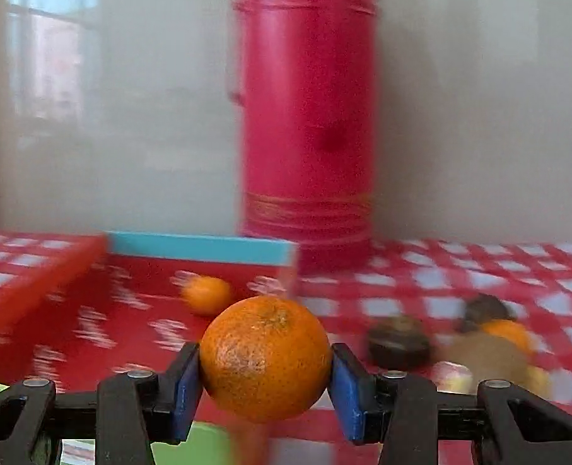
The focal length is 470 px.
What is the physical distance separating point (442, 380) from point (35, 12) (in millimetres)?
676

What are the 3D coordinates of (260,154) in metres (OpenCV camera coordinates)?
(-0.024, -0.074, 0.447)

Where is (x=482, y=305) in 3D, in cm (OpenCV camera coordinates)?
(13.9, 5.1, 31.2)

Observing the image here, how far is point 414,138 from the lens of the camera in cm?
56.1

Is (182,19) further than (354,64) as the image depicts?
Yes

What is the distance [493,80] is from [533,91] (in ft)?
0.194

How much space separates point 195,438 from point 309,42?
34.4 cm

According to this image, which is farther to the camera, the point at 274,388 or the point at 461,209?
the point at 461,209

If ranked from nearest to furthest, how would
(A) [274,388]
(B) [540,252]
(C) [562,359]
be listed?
(A) [274,388]
(C) [562,359]
(B) [540,252]

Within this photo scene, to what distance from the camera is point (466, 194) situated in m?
0.571

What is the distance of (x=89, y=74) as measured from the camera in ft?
1.885

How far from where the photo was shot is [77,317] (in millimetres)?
332

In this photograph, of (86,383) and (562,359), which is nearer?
(86,383)

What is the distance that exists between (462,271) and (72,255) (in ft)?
1.171

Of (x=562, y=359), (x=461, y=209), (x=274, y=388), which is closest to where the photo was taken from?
(x=274, y=388)

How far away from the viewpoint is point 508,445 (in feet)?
0.229

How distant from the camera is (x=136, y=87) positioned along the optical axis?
1.884ft

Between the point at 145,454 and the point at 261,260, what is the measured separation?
0.307 metres

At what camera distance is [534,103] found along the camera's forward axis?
0.534m

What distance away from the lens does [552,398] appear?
0.803 feet

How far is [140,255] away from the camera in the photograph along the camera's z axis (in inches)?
15.28

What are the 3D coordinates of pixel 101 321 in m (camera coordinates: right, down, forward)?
(-0.143, 0.069, 0.343)

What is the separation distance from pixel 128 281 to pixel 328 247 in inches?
7.35
